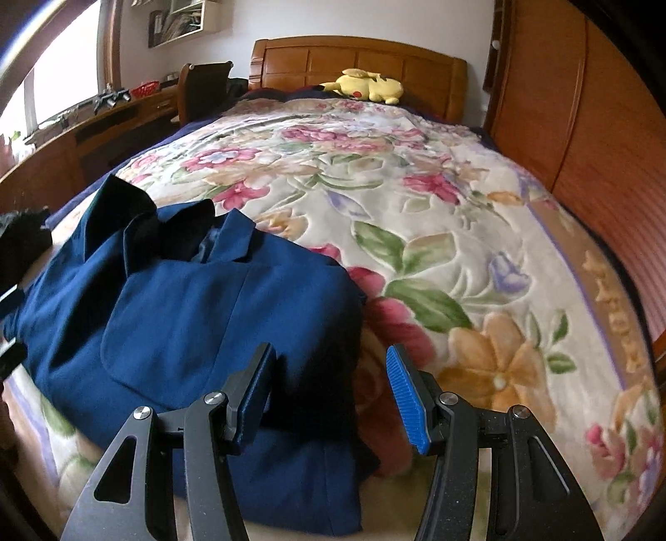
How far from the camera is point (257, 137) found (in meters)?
0.709

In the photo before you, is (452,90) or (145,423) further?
(452,90)

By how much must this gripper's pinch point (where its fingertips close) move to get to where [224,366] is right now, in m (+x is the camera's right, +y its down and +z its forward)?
(-0.068, 0.017, 0.020)

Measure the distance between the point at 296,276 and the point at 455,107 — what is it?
5.719 feet

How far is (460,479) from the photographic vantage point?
0.041 metres

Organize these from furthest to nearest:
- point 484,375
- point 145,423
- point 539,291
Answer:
point 539,291, point 484,375, point 145,423

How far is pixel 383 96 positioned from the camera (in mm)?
1106

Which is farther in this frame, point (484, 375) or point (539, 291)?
point (539, 291)

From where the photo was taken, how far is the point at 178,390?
137 mm

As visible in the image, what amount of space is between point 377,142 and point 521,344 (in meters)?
0.689

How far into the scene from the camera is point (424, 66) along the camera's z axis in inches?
43.38

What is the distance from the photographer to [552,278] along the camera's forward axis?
1.021ft

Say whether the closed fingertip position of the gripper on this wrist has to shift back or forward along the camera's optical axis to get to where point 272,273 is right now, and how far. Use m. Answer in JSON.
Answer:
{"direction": "forward", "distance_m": 0.075}

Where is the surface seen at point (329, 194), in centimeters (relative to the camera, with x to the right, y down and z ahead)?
(-0.4, -15.1, 43.7)

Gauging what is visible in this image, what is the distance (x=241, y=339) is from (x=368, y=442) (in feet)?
0.387

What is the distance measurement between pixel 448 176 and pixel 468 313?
42.9 centimetres

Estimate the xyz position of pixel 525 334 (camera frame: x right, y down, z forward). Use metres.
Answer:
(0.230, 0.062, 0.242)

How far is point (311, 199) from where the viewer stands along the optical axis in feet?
1.380

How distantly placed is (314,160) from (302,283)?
0.451 m

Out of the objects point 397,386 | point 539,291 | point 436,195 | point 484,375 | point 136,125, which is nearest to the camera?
point 397,386

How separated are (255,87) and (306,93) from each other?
44.4 cm

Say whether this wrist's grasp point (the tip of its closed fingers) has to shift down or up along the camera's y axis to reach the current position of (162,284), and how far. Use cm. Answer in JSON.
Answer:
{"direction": "up", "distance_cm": 3.4}

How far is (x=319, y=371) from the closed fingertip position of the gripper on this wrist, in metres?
0.020

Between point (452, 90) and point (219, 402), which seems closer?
point (219, 402)

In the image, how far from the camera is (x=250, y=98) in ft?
3.988

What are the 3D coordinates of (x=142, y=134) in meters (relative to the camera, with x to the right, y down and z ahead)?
(-1.155, -0.907, 1.093)

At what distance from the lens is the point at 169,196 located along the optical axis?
0.430 m
